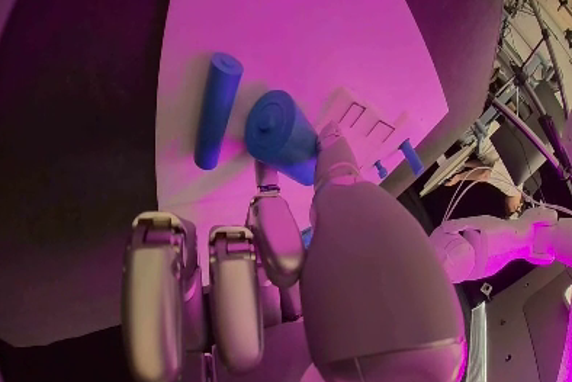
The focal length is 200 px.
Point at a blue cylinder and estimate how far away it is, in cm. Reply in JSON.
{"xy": [218, 109], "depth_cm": 8.3}
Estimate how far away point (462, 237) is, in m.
0.337
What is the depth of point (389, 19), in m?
0.101
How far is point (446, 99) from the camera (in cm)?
25.2
